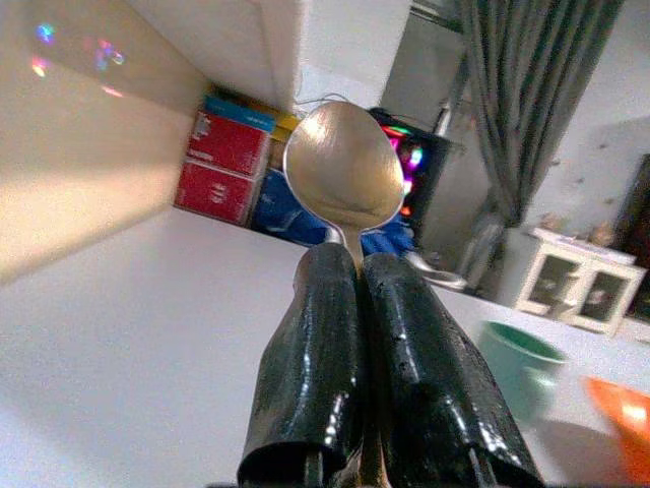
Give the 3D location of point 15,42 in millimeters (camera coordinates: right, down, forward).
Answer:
(-223, -143, 296)

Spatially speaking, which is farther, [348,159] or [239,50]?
[239,50]

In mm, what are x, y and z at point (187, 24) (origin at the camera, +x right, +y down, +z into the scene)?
(-153, -238, 453)

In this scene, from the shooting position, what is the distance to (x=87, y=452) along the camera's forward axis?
21.4 cm

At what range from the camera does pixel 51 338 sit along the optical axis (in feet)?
0.980

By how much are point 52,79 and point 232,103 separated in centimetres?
66.8

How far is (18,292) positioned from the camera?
34.1cm

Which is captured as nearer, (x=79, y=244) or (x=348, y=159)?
(x=348, y=159)

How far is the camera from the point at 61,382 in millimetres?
257

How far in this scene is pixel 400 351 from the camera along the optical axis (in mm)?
62

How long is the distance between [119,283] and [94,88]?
0.201 metres

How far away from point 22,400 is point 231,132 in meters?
0.710

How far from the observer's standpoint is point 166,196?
80.9 cm

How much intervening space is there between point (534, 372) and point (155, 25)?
1.856 ft

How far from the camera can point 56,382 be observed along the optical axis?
0.255 metres

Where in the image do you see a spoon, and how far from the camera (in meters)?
(343, 172), 0.131 meters

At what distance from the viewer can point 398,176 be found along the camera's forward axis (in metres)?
0.137

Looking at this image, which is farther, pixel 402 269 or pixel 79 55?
pixel 79 55
